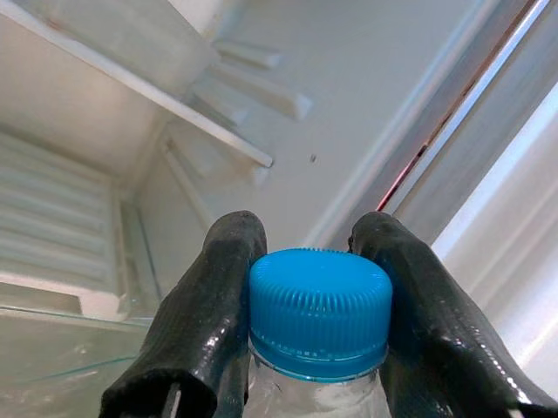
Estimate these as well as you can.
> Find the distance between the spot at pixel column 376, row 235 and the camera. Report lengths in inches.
about 3.4 inches
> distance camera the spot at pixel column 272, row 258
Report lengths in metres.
about 0.078 metres
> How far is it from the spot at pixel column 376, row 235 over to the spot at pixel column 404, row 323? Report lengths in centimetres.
about 2.5 centimetres
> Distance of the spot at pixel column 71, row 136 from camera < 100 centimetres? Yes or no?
yes
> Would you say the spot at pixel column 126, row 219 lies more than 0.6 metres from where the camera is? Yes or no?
no
